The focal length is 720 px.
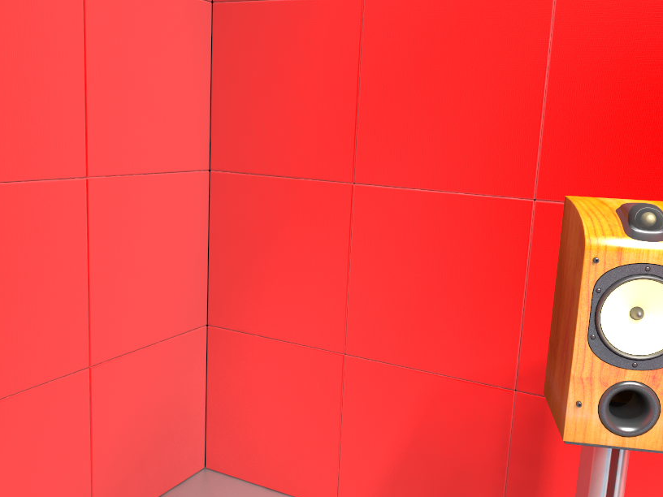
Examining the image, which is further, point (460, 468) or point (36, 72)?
point (460, 468)

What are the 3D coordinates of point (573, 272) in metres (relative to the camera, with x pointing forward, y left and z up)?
(1.26, -0.42, -0.04)

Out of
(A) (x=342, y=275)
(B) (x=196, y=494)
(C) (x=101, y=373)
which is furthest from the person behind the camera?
(B) (x=196, y=494)

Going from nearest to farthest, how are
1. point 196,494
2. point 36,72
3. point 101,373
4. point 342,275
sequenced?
point 36,72, point 101,373, point 342,275, point 196,494

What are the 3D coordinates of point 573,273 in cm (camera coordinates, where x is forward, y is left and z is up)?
(126, -42, -4)

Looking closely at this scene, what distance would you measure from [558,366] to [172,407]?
1.31 m

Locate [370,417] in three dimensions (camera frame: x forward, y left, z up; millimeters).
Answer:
(2088, -114, -493)

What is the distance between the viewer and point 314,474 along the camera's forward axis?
2.21 metres

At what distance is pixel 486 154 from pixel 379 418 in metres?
0.81

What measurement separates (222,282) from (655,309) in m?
1.39

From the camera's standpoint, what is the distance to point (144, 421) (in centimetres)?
211

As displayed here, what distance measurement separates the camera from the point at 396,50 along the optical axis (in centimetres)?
190

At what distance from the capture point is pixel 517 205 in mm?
1807

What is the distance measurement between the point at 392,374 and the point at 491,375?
11.3 inches

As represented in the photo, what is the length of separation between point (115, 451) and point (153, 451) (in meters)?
0.16

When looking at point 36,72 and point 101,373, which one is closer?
point 36,72

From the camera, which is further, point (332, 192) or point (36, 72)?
point (332, 192)

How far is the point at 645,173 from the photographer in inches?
65.4

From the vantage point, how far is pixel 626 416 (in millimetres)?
1259

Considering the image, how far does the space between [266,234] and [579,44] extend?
1.01 m

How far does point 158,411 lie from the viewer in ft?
7.10

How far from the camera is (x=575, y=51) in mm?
1698

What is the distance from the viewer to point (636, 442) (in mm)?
1225
